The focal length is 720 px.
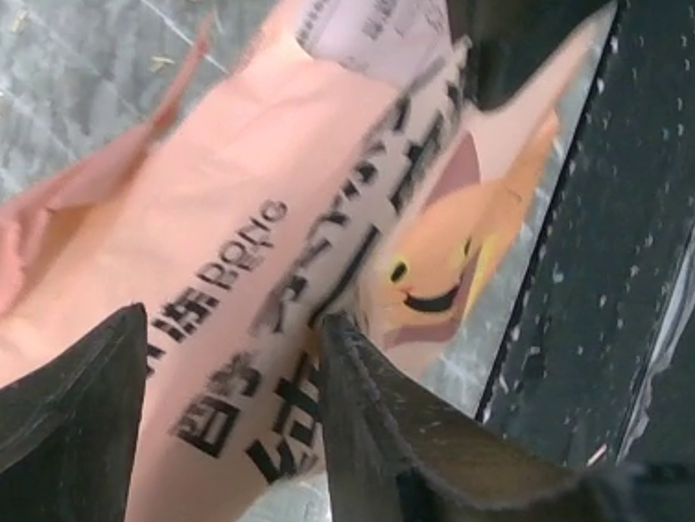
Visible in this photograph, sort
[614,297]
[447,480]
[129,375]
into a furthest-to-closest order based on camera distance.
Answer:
[614,297] → [129,375] → [447,480]

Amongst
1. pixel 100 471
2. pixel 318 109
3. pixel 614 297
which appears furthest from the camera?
pixel 614 297

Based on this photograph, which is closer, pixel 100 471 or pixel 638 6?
pixel 100 471

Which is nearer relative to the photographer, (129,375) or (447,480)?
(447,480)

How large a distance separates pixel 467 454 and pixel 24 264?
15.9 centimetres

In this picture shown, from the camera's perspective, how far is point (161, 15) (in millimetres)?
326

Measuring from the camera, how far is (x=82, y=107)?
0.319 metres

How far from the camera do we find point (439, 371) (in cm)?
33.1

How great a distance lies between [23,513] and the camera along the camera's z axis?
0.071m

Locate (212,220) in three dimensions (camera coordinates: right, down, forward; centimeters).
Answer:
(-3.7, -1.1, 19.6)

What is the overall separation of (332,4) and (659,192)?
0.618 ft

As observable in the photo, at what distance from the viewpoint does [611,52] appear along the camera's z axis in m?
0.348

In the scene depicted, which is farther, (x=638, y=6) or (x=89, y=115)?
(x=638, y=6)

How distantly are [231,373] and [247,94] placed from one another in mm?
95

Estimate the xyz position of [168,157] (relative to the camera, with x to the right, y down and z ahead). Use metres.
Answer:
(-0.054, -0.031, 0.214)

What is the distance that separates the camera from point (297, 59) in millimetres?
228

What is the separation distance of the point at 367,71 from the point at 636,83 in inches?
7.07

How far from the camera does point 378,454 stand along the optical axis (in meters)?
0.081

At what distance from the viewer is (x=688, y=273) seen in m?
0.343

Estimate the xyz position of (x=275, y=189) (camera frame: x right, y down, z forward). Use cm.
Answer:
(-2.0, -2.0, 19.8)

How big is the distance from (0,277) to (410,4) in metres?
0.154

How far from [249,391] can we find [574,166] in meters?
0.226

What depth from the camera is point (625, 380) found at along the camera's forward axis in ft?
1.108
